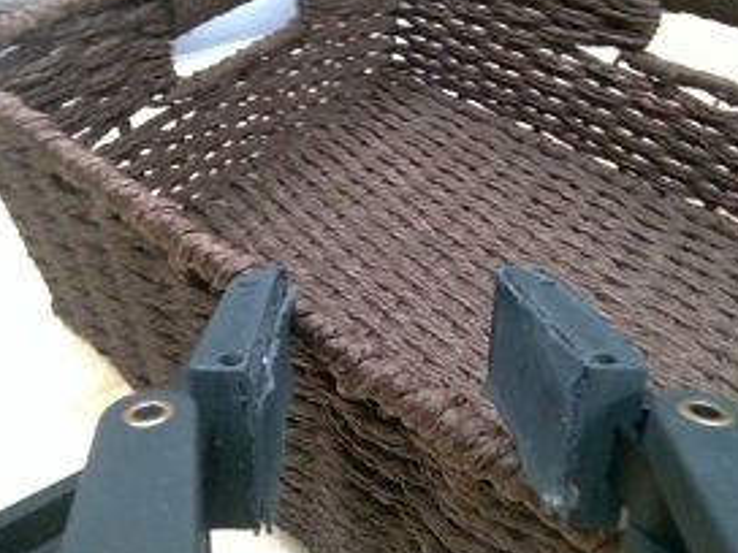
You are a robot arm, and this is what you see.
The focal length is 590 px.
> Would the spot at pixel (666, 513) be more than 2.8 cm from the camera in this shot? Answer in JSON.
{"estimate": true}
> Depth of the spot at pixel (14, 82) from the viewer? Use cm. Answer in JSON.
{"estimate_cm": 21}
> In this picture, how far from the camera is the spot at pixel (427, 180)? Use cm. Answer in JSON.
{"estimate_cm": 32}
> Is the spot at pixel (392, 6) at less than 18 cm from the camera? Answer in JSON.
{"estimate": false}
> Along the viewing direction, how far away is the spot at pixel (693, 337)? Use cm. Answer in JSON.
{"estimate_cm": 26}
